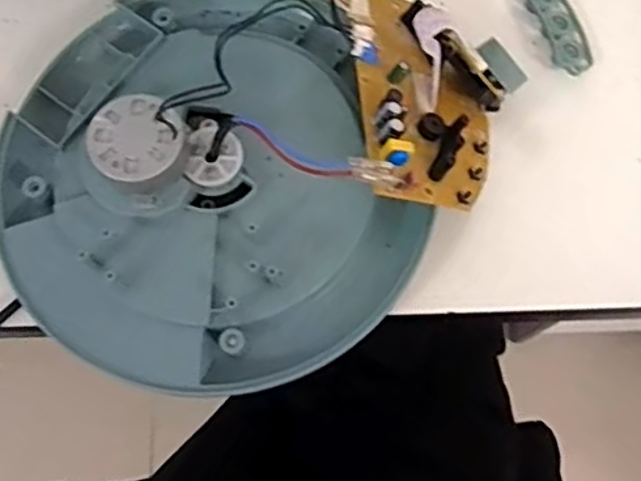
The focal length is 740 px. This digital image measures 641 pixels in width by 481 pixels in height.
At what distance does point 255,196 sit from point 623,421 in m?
0.889

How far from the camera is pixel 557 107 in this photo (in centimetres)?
42.9

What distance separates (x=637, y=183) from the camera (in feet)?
1.380

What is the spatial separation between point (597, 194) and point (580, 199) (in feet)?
0.036

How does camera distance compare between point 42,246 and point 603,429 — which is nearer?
point 42,246

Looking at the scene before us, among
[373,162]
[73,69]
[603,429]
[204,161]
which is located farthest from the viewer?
[603,429]

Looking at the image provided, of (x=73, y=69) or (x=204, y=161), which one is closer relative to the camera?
(x=204, y=161)

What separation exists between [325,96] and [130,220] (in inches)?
5.28

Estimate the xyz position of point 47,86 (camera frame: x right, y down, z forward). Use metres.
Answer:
(-0.162, -0.091, 0.428)

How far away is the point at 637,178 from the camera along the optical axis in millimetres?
422

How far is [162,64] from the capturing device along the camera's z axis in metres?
0.424

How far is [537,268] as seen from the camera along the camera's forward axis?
1.329ft

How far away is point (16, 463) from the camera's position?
1070mm

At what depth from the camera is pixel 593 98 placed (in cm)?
43.2

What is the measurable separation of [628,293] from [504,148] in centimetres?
10.3

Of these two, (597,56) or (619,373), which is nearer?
(597,56)

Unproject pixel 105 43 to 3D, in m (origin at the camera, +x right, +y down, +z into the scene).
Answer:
(-0.130, -0.119, 0.437)

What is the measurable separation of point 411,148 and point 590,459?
867mm

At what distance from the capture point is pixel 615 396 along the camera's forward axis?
110.7 centimetres

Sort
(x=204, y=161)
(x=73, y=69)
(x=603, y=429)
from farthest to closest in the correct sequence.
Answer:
(x=603, y=429) > (x=73, y=69) > (x=204, y=161)

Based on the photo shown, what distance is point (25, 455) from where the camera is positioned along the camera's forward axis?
107.4 centimetres

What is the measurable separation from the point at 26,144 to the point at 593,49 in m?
0.338

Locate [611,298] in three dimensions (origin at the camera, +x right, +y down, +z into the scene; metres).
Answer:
(0.157, 0.031, 0.404)
